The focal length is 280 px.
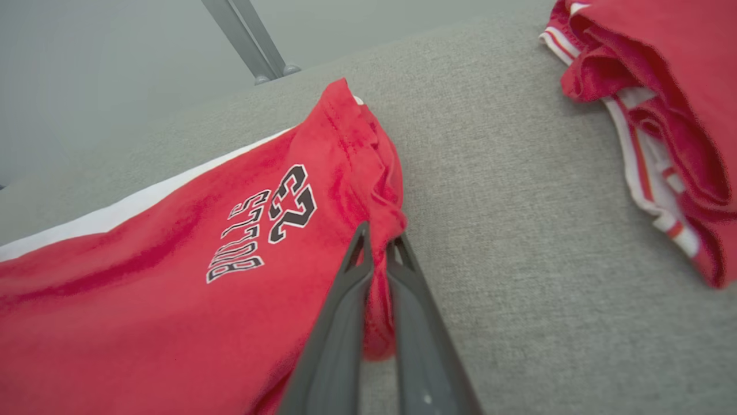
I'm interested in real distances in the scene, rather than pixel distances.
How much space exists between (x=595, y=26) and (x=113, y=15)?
2.399 ft

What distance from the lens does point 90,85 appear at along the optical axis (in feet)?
1.974

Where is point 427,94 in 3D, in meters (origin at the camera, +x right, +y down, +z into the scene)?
(0.041, -0.078, 0.197)

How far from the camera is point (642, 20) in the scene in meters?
0.123

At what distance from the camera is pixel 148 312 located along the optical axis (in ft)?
0.453

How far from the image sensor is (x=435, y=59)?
0.734 feet

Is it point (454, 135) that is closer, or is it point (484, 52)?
point (454, 135)

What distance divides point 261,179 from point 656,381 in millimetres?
194

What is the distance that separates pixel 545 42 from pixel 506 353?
0.656 ft

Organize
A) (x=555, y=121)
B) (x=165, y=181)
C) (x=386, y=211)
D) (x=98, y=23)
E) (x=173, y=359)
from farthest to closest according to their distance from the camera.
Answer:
(x=98, y=23), (x=165, y=181), (x=555, y=121), (x=173, y=359), (x=386, y=211)

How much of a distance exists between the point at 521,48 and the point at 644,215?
0.477ft

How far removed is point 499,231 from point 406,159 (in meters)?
0.066

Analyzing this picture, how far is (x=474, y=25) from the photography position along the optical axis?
0.238m

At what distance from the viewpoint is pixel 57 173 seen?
33.3cm

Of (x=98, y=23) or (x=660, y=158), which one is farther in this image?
(x=98, y=23)

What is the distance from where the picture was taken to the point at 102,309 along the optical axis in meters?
0.148

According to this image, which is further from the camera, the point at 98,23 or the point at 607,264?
the point at 98,23

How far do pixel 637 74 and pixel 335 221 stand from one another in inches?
5.64

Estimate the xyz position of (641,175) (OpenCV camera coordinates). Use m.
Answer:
(0.115, -0.013, 0.116)

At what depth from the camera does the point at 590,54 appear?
0.132 meters

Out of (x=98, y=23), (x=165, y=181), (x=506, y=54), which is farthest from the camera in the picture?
(x=98, y=23)

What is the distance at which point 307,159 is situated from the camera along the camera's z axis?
0.473 feet

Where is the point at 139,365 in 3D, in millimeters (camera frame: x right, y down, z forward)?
(-106, 73, 127)
